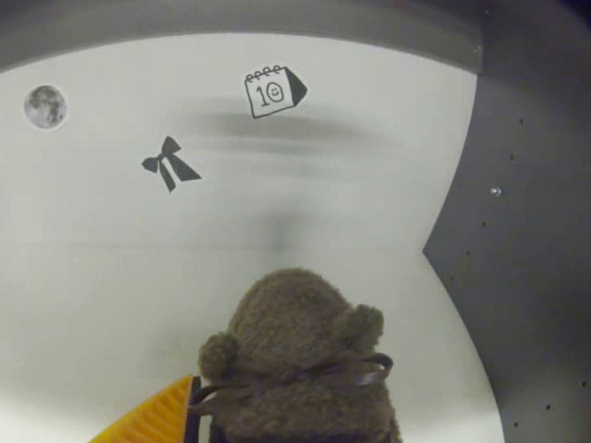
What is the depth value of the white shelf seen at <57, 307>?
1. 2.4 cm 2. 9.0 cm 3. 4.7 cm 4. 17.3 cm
4. 17.3 cm
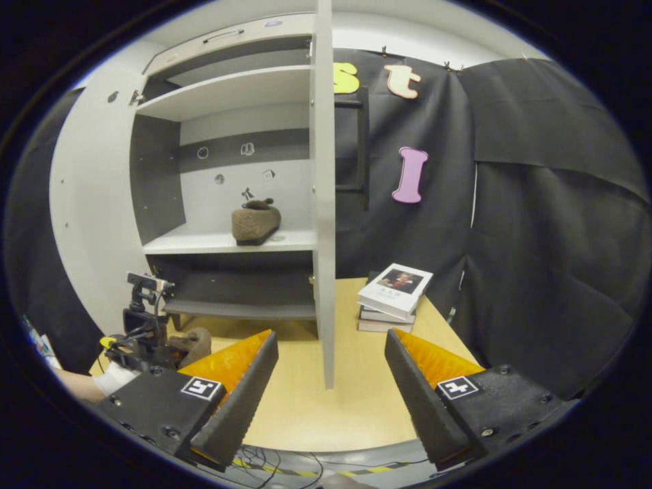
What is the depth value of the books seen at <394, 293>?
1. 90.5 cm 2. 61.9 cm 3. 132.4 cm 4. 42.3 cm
2. 61.9 cm
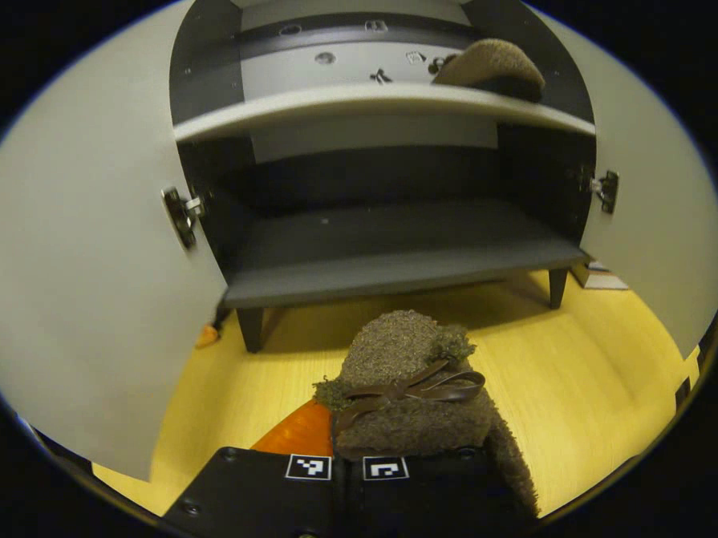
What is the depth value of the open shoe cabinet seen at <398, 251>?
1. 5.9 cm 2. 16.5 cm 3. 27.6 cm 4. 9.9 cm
3. 27.6 cm
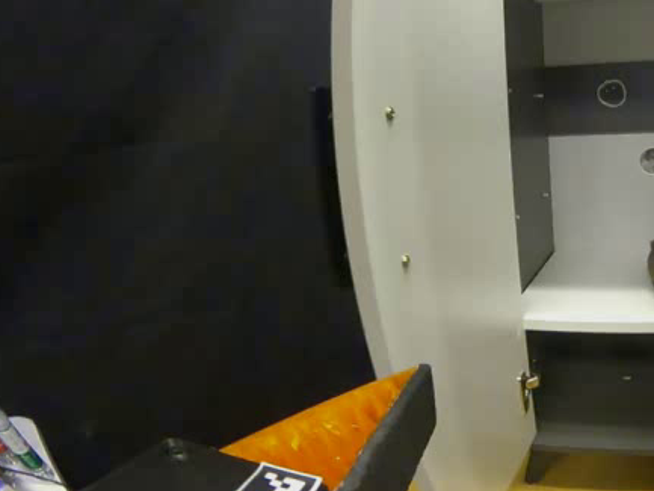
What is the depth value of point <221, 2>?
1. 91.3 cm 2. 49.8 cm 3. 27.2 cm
1. 91.3 cm
